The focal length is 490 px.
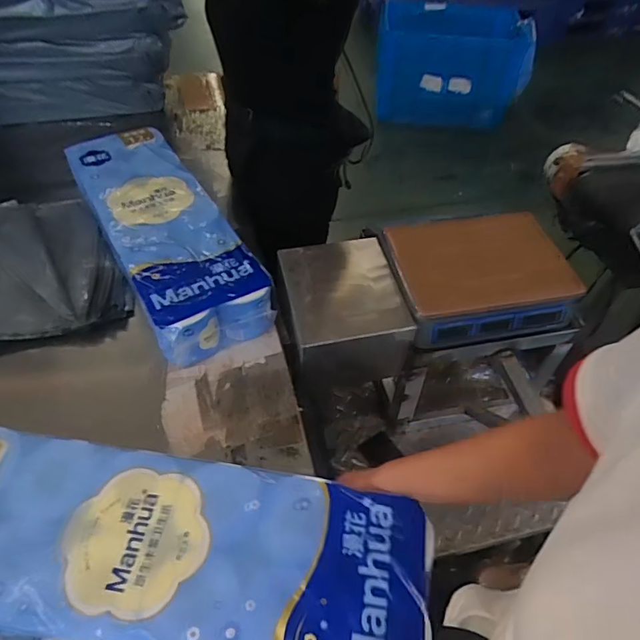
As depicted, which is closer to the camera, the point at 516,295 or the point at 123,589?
the point at 123,589

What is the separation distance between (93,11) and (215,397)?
0.99m

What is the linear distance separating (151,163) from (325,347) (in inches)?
22.97

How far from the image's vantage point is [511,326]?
3.051ft

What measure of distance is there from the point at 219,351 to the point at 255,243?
0.47 meters

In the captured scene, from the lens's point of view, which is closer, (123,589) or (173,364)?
(123,589)

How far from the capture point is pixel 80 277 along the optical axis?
94.6 cm

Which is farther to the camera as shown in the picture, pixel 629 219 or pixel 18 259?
pixel 629 219

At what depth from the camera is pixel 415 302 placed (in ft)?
2.81

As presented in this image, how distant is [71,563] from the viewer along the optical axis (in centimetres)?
54.3

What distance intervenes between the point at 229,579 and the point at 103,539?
0.509 ft

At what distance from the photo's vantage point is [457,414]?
1118 millimetres

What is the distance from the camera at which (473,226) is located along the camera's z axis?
3.373 feet

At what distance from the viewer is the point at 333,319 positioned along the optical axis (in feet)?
2.81

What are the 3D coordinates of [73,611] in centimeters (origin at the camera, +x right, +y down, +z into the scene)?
(-25.8, 30.5, 51.4)

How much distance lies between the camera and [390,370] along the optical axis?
3.017 ft

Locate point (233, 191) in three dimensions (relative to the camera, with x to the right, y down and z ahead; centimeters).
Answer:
(-20.5, -30.4, 115.3)

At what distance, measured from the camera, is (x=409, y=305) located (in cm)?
87.9

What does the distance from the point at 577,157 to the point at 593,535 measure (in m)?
1.07

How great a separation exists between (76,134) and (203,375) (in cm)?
93.5

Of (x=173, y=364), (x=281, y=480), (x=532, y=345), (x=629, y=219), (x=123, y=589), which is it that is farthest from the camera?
(x=629, y=219)

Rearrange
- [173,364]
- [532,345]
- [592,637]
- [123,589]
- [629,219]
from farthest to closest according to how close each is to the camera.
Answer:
[629,219] → [532,345] → [173,364] → [123,589] → [592,637]

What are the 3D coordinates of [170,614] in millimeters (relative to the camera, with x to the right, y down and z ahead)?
(-157, 309, 514)
